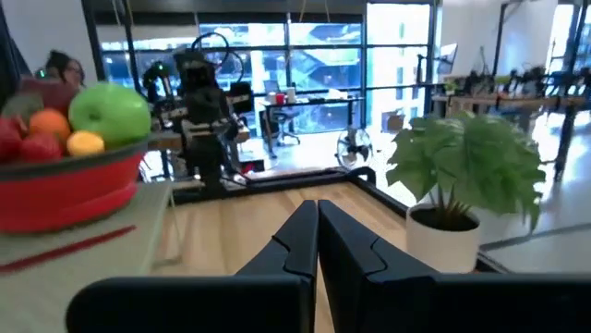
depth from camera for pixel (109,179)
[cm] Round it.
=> 31
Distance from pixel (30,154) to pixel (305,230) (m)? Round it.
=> 0.29
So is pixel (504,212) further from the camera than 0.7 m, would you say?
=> No
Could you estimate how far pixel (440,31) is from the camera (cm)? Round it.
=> 413
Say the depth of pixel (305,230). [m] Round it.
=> 0.08
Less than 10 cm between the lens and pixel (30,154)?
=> No
